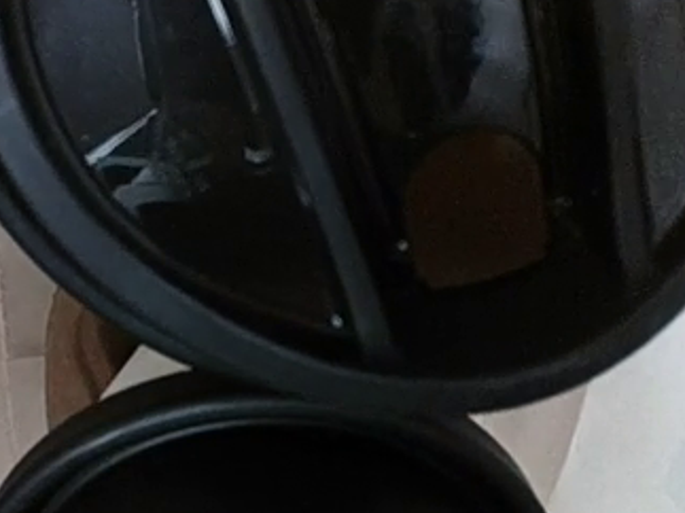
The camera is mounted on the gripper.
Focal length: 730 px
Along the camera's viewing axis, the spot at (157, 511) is 7.2 centimetres out.
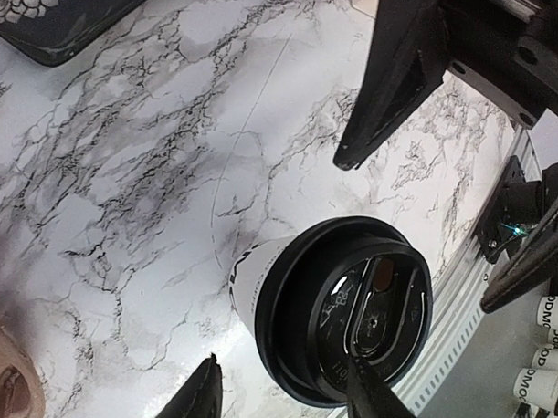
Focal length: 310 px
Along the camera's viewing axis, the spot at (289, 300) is 10.9 centimetres out.
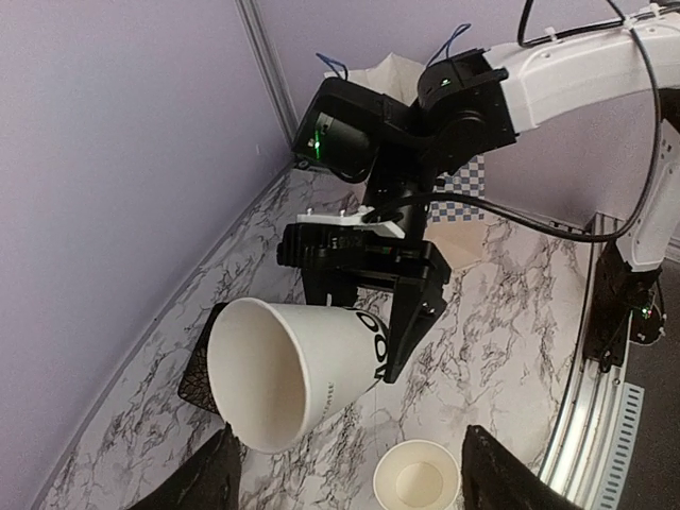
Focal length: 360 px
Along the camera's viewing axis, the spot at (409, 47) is 55.7 centimetres out.
